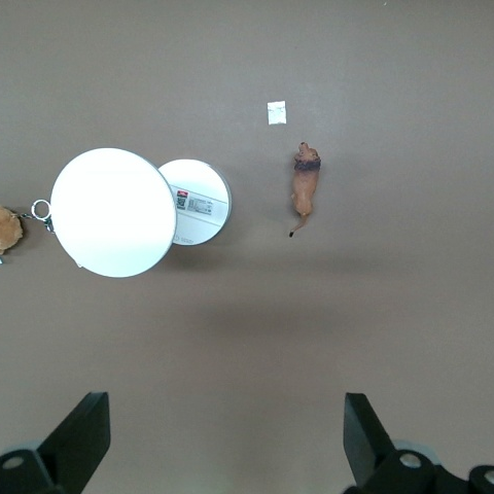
Left/right offset of the lion statue at pixel (306,184) with respect to the end effector? Give it in cm. Round it. -> 8 cm right
Tool tip moves 10 cm along its heading. Still short of the lion statue at pixel (306,184) afterwards? -> yes
Does the robot need to move its hand up or down, as its camera sees things, to point at the lion statue at pixel (306,184)? -> up
